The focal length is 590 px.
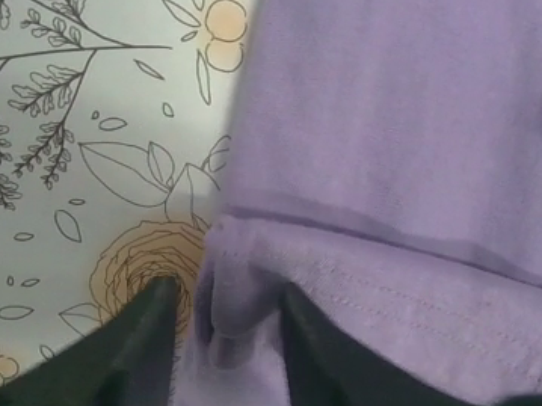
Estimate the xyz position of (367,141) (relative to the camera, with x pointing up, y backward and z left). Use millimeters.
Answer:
(16, -160, -25)

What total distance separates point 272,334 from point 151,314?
0.174 ft

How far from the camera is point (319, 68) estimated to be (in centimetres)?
15.0

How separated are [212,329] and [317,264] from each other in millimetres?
33

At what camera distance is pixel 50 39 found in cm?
13.6

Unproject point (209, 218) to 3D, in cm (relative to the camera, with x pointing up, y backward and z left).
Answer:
(-0.4, -15.9, 1.7)

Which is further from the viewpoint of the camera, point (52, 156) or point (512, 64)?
point (512, 64)

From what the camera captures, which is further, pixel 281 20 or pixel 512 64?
pixel 512 64

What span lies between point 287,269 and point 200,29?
6.3 centimetres

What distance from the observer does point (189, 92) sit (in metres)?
0.148

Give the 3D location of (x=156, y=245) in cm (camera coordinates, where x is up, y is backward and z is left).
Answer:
(-1.1, -15.7, 3.1)

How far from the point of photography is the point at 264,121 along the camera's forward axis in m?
0.152

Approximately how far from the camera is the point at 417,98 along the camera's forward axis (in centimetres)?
16.2

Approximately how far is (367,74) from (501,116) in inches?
1.69

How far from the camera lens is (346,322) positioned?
15.9 centimetres

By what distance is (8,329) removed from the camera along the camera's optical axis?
152 millimetres

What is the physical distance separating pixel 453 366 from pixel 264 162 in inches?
3.11

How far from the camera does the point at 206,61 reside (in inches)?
5.80

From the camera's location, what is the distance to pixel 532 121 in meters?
0.171

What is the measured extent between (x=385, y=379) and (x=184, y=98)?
9.0cm

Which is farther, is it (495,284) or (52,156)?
(495,284)
